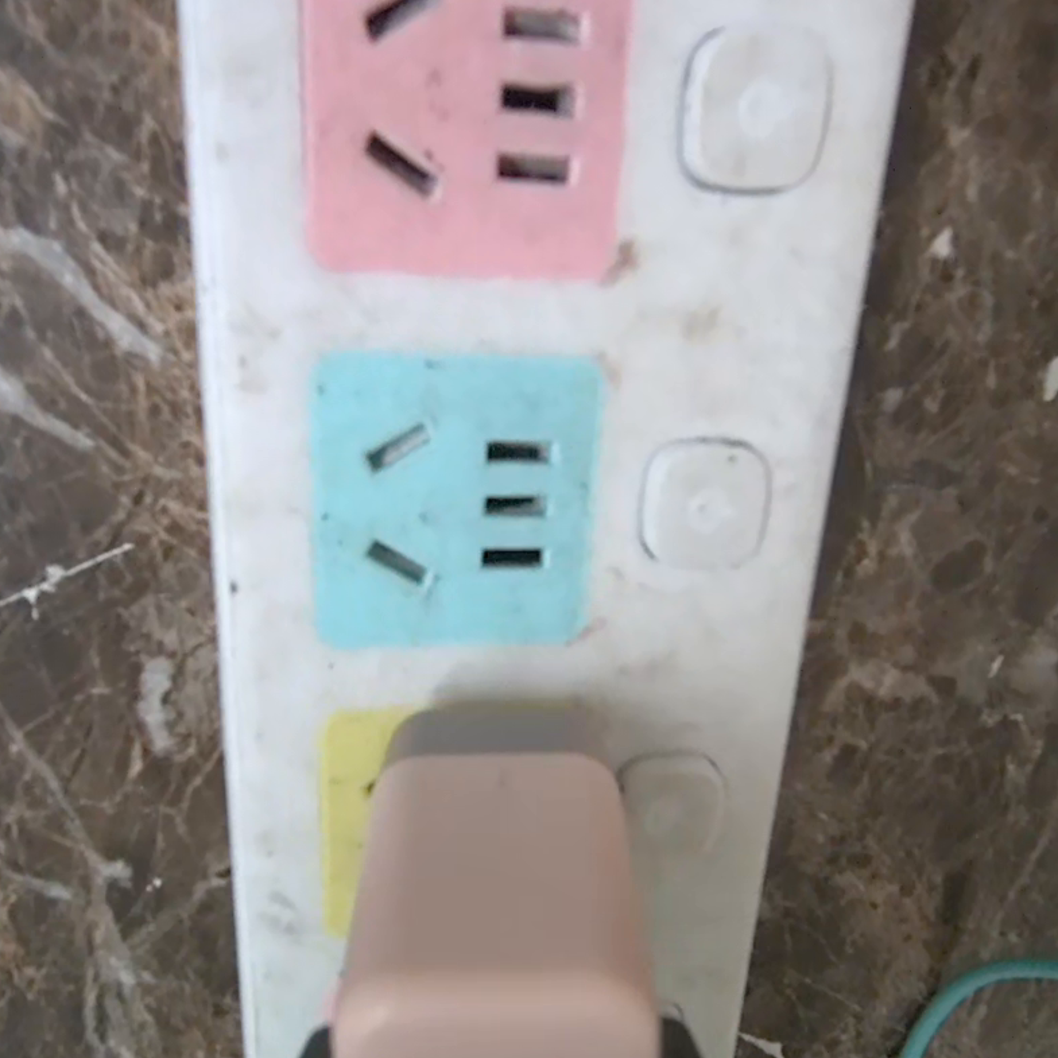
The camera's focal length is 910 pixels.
Relative to the light blue socket located at x=461, y=504, which way is the white power strip located at x=747, y=316 in the photo: right or left? Answer in JSON. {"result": "right"}
What depth direction, closer to the camera or farther from it, takes the light blue socket located at x=461, y=504 to the pink plug located at x=502, y=958? Answer in JSON. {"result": "closer"}
Does the white power strip located at x=747, y=316 have to move farther from or closer to the camera to get to the pink plug located at x=502, y=958? Answer in JSON. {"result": "closer"}
If the white power strip located at x=747, y=316 were slid to the pink plug located at x=502, y=958, which way would it move in the image, down or up? Answer in JSON. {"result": "down"}
Which way must the white power strip located at x=747, y=316 move to reach the pink socket located at x=468, y=76, left or right? Answer in JSON. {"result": "left"}
Where the pink plug located at x=502, y=958 is the reference, is the white power strip located at x=747, y=316 right or left of it in the photo? Answer in JSON. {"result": "right"}
